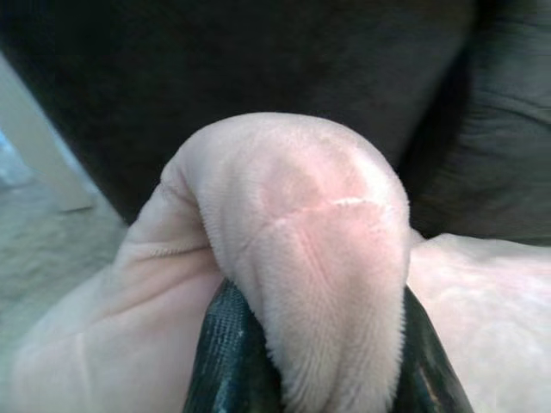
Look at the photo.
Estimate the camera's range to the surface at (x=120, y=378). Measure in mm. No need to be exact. It's 104 mm away.
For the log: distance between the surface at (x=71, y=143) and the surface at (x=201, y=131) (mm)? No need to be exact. Approximately 125 mm.
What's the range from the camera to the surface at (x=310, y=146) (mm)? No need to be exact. Looks like 67 mm.
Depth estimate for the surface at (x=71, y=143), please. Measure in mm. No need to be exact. I'd estimate 179 mm.
